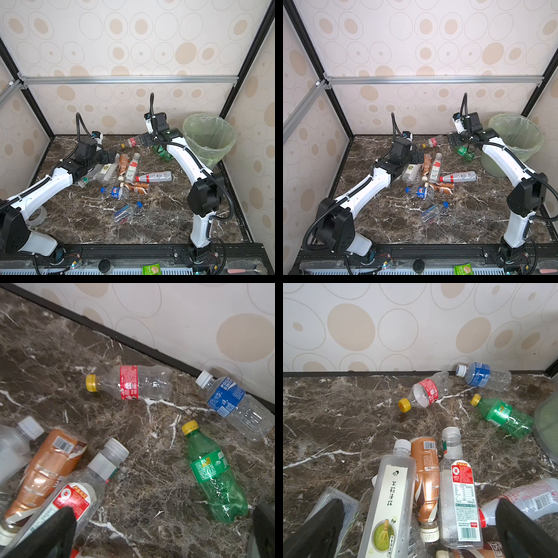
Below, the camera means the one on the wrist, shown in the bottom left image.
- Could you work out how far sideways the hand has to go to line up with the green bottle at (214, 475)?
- 0.082 m right
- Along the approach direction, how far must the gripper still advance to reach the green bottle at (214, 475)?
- 0.152 m
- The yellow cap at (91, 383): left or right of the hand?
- left
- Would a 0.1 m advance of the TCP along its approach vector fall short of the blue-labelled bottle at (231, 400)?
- yes
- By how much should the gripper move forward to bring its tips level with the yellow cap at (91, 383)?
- 0.256 m
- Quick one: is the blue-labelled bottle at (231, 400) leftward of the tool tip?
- no
